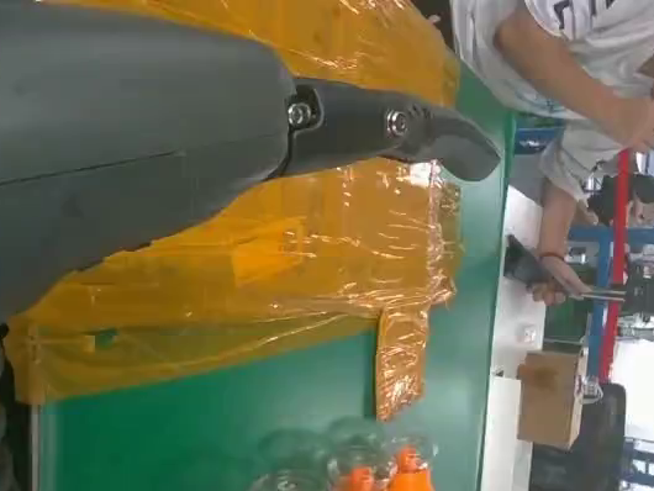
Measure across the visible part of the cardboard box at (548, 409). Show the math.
True size ≈ 20.8 cm
Endpoints: (546, 444), (552, 353)
Size in the image = √((552 - 546)² + (444 - 353)²) = 91 px
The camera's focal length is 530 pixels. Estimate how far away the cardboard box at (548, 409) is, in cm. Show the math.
Depth = focal length × true size / size in the image = 530 × 20.8 / 91 = 121.1 cm
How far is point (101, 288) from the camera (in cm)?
25.9
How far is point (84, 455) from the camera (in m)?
0.26
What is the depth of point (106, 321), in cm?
26.5
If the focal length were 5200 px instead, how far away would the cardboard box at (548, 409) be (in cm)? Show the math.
Depth = focal length × true size / size in the image = 5200 × 20.8 / 91 = 1188.6 cm
